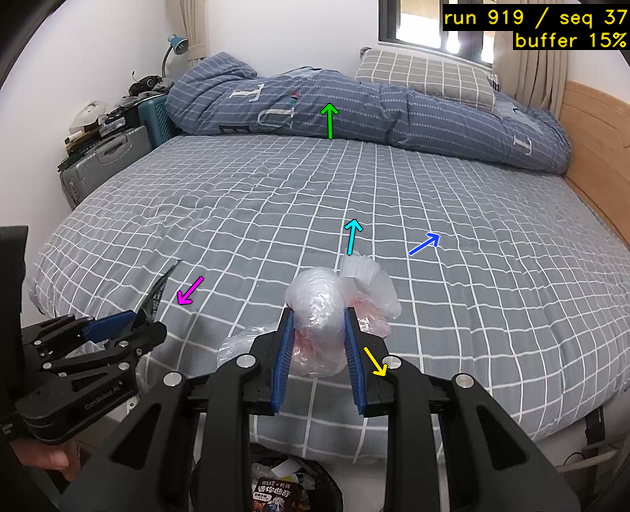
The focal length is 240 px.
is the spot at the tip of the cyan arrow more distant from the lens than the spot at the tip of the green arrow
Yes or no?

no

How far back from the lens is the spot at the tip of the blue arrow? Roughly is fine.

Somewhere near 0.37 meters.

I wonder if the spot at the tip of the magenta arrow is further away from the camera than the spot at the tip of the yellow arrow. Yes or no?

yes

